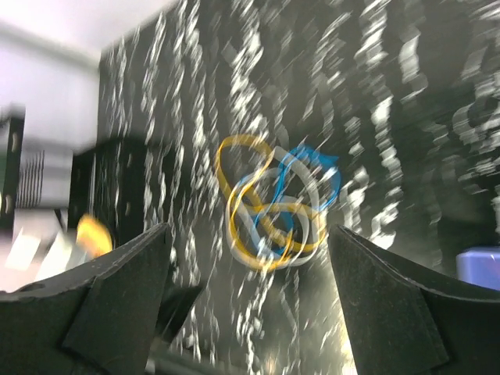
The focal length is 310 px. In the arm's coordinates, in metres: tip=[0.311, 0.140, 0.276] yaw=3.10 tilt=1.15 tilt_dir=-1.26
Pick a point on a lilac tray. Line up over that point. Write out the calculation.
Lilac tray: pixel (478, 266)
Spot straight below the gripper: (390, 235)
Gap right in the picture ≈ 0.083 m
Gap up in the picture ≈ -0.026 m
Picture right, in the arm's axes = (cos(yaw), sin(yaw)) = (cos(3.10), sin(3.10)) = (-0.999, 0.042)
Picture up, in the arm's axes = (-sin(yaw), cos(yaw)) = (-0.042, -0.999)
Move = gap right * picture right + gap up * picture up = 0.083 * (-0.999, 0.042) + (-0.026) * (-0.042, -0.999) = (-0.082, 0.029) m
New position = tip + move = (0.311, 0.140) + (-0.082, 0.029) = (0.229, 0.169) m
Distance to move = sqrt((-0.082)^2 + 0.029^2) = 0.087 m
Lined up before the move (within 0.02 m)? 0.087 >= 0.02, so no
